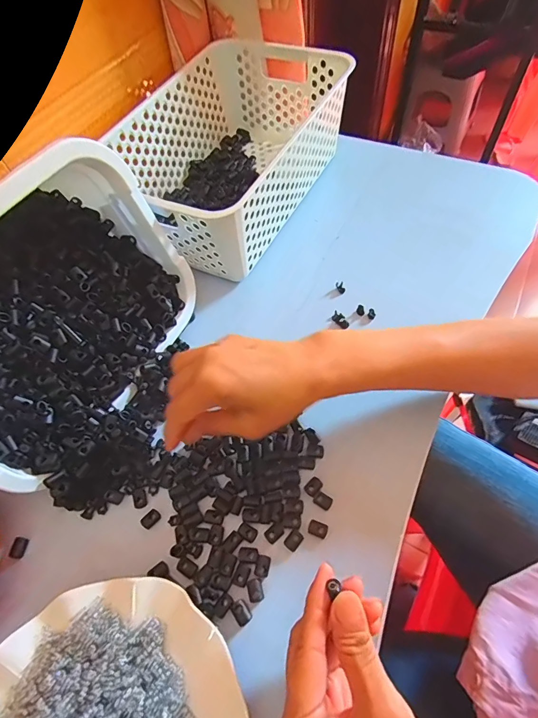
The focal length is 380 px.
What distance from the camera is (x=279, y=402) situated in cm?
26.7

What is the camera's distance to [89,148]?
285 millimetres

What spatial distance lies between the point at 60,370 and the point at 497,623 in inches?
17.90

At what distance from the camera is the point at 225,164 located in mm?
527

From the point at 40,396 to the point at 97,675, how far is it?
0.671ft

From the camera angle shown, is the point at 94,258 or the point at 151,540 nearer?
the point at 151,540

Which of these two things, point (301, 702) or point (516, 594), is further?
point (516, 594)

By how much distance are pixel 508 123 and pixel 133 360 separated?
1767 mm

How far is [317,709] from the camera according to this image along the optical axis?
194 mm

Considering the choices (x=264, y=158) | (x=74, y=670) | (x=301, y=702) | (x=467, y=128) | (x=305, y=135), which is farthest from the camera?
(x=467, y=128)

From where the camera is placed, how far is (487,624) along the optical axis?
0.34m

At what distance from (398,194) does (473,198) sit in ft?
0.35

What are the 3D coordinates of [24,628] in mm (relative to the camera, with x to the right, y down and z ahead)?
(-169, 187, 261)

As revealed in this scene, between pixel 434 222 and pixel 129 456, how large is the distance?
22.28 inches

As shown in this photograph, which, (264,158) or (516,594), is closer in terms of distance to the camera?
(516,594)

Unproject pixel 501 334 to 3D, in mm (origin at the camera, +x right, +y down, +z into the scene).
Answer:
(178, -19, 287)

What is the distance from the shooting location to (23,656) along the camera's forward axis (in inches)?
10.05

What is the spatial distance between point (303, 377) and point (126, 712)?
0.777ft

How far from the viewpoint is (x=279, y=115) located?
21.18 inches

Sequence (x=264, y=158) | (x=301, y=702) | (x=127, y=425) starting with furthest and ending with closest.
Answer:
(x=264, y=158), (x=127, y=425), (x=301, y=702)

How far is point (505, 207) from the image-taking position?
0.54 meters

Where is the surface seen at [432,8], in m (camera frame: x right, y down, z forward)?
(0.538, -1.150, 1.235)

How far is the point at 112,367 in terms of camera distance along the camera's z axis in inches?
13.80
